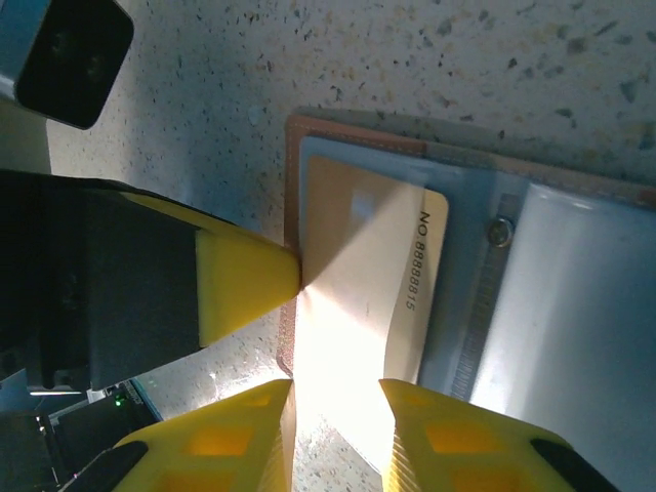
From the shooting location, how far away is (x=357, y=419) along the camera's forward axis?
0.14 m

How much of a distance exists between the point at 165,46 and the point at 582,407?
0.716 ft

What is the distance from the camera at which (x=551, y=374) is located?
8.6cm

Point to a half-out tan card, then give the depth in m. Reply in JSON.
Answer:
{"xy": [359, 267], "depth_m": 0.125}

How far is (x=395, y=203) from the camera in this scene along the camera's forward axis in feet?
0.36

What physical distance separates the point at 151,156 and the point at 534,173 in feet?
0.72

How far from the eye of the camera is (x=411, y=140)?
104 millimetres

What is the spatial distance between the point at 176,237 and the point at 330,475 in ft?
0.41

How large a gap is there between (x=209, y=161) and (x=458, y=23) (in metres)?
0.13

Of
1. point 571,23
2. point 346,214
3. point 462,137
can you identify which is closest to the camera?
point 571,23

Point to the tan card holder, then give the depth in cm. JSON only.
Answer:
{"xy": [533, 297], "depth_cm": 8.6}

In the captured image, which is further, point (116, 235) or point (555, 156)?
point (116, 235)

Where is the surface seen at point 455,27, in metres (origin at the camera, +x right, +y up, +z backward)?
(0.028, 0.050, -0.089)

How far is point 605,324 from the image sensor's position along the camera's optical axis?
0.250 ft

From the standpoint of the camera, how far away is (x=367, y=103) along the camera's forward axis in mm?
112

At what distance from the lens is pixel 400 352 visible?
11.9 centimetres

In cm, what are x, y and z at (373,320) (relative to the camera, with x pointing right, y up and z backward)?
(1.4, -2.2, -12.5)

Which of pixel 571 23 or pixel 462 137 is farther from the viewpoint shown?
pixel 462 137

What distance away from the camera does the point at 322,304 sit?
5.60 inches

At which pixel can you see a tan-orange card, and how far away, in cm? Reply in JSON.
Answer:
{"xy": [359, 246], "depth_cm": 12.3}
